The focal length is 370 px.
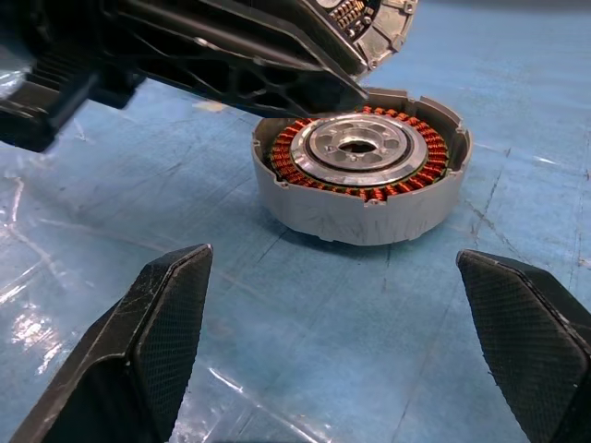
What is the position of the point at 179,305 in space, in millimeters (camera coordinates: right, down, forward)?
(-24, 17, 77)

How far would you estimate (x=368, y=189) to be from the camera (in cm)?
14.4

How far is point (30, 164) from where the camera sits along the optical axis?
228 millimetres

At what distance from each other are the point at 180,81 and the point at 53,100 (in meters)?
0.033

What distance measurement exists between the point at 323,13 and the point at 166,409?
0.105 m

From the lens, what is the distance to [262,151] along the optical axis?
16.8 cm

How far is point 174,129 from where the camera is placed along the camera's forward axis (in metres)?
0.247

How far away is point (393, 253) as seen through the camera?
15.7 centimetres

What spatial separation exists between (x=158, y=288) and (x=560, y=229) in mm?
168

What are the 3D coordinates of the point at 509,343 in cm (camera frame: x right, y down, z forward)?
(4.6, 2.6, 7.8)

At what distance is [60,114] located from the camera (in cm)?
9.4

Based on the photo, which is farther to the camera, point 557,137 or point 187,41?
point 557,137

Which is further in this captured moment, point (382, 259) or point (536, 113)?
point (536, 113)

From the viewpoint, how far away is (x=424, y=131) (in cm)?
17.2

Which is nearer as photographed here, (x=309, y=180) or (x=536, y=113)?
(x=309, y=180)

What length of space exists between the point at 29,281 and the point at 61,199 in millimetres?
57

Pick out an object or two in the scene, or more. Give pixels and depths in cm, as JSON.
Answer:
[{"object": "motor housing", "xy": [359, 175], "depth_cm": 14.9}]

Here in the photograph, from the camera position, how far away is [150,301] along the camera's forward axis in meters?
0.068
